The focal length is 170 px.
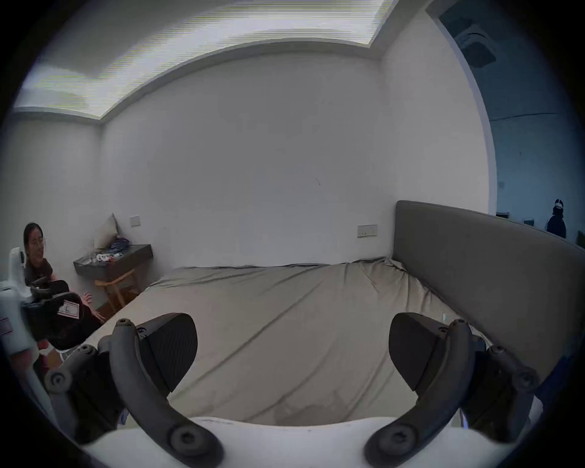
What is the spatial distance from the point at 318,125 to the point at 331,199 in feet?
1.86

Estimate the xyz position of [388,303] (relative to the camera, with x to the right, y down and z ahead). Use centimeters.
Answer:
(50.0, 35.7, 77.3)

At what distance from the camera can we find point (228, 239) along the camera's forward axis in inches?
52.05

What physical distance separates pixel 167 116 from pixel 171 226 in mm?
1019

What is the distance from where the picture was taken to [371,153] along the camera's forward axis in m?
1.15

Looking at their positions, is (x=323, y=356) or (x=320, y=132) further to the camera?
(x=320, y=132)

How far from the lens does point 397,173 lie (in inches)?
46.42

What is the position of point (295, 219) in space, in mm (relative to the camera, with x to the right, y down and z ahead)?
(22, -111, 1283)

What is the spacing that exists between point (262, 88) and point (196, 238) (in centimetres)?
134.0

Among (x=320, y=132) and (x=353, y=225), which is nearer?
(x=320, y=132)

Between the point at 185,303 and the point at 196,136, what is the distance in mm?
1239

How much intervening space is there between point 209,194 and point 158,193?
1.832 feet

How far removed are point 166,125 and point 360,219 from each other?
1868 millimetres

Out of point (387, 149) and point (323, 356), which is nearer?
point (323, 356)

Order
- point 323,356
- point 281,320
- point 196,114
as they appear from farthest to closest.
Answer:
1. point 196,114
2. point 281,320
3. point 323,356

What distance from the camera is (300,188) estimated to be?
4.033ft

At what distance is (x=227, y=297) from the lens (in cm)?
94.6

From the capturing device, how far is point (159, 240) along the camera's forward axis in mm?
1336

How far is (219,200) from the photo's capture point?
1.25 metres

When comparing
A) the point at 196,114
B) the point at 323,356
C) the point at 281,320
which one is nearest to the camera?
the point at 323,356

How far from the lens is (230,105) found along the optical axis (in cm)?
106.3

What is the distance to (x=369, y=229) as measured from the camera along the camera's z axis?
1294mm

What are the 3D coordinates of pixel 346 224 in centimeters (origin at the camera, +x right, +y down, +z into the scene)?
(41.7, -8.0, 128.8)
